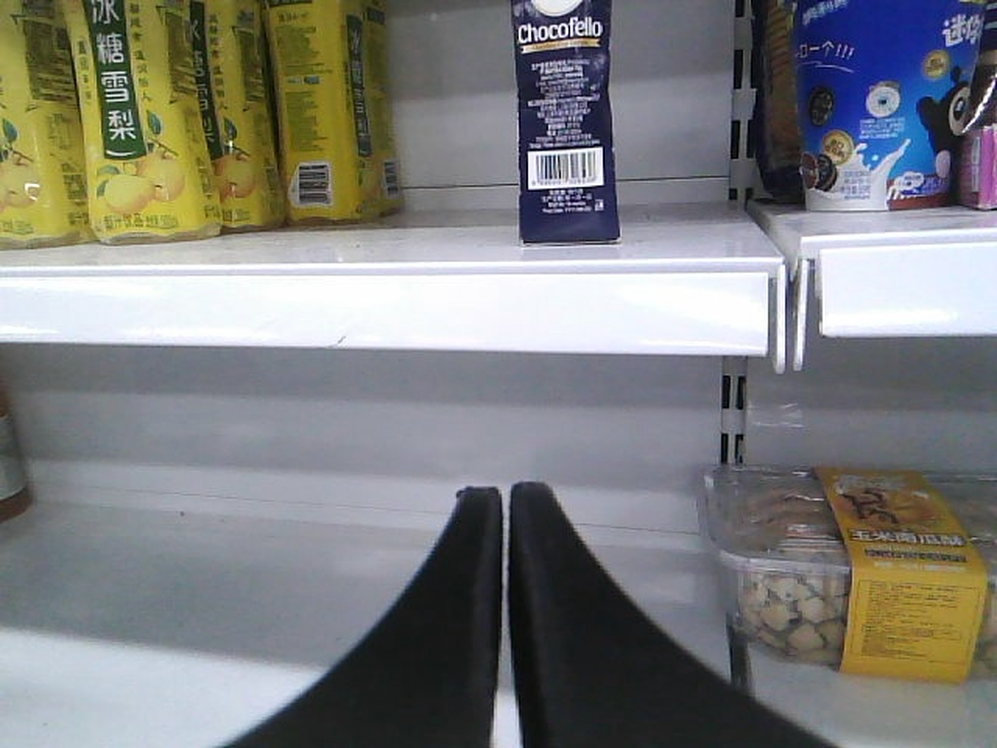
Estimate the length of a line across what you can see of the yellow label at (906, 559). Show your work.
True size: about 14.6 cm
Endpoints: (895, 471), (921, 678)
Apparent size = sqrt((921 - 895)^2 + (678 - 471)^2) = 209 px
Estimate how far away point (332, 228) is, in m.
0.512
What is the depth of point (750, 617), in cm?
51.4
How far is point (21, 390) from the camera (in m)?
0.820
